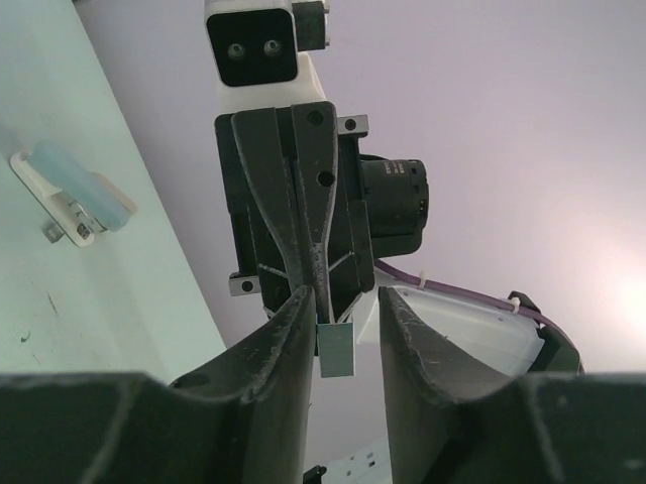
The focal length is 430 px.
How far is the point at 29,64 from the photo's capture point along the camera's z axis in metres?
0.50

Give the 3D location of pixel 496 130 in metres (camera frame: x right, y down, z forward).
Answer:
(0.298, -0.192, 0.726)

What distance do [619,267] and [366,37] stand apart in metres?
0.61

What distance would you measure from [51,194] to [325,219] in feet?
1.19

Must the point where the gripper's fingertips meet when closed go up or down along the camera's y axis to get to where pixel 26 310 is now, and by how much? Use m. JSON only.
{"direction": "down", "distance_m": 0.038}

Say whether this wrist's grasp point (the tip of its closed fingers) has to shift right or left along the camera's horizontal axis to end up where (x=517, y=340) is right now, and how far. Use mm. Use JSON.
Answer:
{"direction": "right", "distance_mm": 159}

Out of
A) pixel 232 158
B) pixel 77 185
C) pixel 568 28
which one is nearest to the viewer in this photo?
pixel 232 158

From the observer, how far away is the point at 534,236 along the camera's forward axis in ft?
2.48

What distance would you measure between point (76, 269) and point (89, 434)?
47.3 cm

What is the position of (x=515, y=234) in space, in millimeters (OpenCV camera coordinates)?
(345, -14, 756)

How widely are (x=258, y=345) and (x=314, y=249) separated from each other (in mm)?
85

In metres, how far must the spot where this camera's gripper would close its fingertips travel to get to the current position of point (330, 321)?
0.01

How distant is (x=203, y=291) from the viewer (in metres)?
0.78

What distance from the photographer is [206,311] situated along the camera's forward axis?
2.347 ft

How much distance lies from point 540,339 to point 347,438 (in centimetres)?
56.2

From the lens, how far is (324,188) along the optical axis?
19.7 cm

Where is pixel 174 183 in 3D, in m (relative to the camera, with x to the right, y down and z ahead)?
(-0.250, -0.100, 0.748)

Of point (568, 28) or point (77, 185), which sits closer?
point (77, 185)

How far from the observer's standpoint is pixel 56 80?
21.16 inches

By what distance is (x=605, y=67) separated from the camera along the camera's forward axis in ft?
2.32

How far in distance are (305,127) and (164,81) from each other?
60.8cm

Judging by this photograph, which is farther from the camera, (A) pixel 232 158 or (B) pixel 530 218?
(B) pixel 530 218

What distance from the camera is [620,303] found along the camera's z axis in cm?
77.5

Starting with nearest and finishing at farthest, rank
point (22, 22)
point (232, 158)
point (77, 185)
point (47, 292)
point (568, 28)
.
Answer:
point (232, 158)
point (47, 292)
point (77, 185)
point (22, 22)
point (568, 28)

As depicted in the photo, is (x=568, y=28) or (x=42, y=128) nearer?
(x=42, y=128)

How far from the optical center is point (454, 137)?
72.9 centimetres

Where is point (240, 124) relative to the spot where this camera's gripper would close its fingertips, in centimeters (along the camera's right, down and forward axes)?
(-4.7, -7.4, 6.0)
